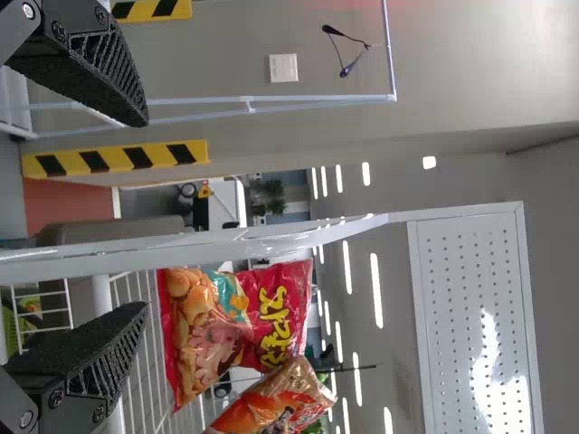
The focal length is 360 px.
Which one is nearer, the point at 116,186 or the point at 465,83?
the point at 465,83

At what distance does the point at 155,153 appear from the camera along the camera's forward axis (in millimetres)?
1552

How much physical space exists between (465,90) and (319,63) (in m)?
0.66

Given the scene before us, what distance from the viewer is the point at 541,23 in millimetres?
1598

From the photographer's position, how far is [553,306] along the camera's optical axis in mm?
2108

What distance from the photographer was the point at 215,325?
0.42 meters

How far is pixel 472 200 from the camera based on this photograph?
9.026 ft

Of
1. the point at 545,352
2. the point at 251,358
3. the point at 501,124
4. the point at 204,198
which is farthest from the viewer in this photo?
the point at 204,198

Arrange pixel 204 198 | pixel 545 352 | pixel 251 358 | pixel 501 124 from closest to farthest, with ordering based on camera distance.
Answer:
pixel 251 358
pixel 501 124
pixel 545 352
pixel 204 198

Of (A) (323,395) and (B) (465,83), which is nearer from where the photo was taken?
(A) (323,395)

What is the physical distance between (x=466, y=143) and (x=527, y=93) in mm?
375

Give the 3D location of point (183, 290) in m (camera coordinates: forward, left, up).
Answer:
(0.410, 0.122, -0.089)

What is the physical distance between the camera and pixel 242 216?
391.8 cm

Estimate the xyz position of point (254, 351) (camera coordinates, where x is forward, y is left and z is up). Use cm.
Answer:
(46.4, 4.5, -18.0)

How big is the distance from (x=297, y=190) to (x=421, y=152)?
14.601ft

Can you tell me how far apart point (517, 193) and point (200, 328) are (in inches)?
99.08

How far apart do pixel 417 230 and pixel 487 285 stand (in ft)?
0.47

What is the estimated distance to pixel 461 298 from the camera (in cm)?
55.1

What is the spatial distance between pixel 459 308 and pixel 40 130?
5.757 ft

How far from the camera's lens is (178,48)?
1579 mm

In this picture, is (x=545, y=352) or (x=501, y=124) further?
(x=545, y=352)

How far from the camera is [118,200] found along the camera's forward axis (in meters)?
2.40

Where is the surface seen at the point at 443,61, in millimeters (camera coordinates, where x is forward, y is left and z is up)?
(1580, -694, 680)
